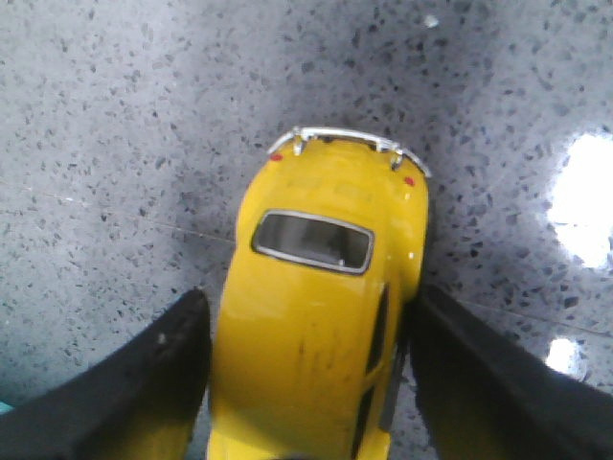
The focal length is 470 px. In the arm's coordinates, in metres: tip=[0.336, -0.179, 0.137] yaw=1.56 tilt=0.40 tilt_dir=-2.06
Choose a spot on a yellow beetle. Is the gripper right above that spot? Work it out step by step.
Yellow beetle: at (324, 273)
Going straight down, the gripper lands at: (305, 345)
Offset right in the image ≈ 0.010 m
Offset up in the image ≈ 0.026 m
Image right, in the arm's axes = (cos(yaw), sin(yaw)) = (cos(1.56), sin(1.56)) = (0.011, 1.000)
Image up, in the arm's axes = (-sin(yaw), cos(yaw)) = (-1.000, 0.011)
Move = offset right * image right + offset up * image up = 0.010 * (0.011, 1.000) + 0.026 * (-1.000, 0.011) = (-0.026, 0.010) m
Goal = tip + move = (0.336, -0.179) + (-0.026, 0.010) = (0.310, -0.169) m
Distance to move = sqrt((-0.026)^2 + 0.010^2) = 0.028 m
Lined up (within 0.02 m)? 0.028 >= 0.02, so no
